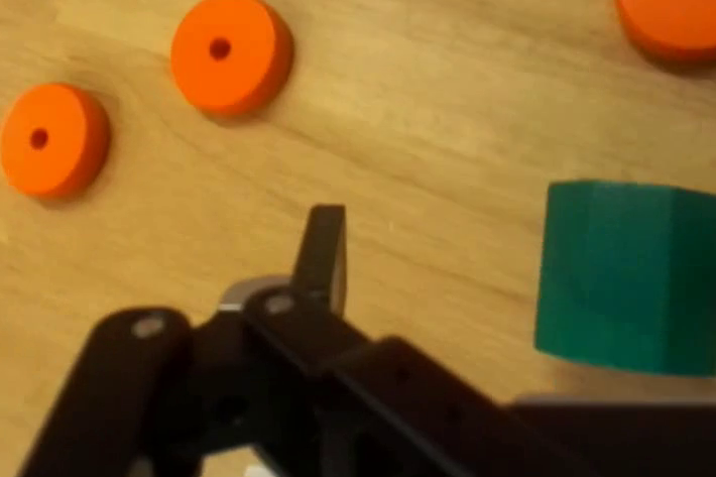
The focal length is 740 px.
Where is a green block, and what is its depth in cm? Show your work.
Location: (634, 234)
Opposite edges: (625, 368), (641, 184)
Span in pixels = sqrt((641 - 625)^2 + (368 - 184)^2) = 185 px
Real span ≈ 3.7 cm
Depth = focal length * real span / span in pixels = 740 * 3.7 / 185 = 14.8 cm
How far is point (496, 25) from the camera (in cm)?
20.4
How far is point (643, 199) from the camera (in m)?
0.152
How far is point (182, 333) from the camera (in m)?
0.108
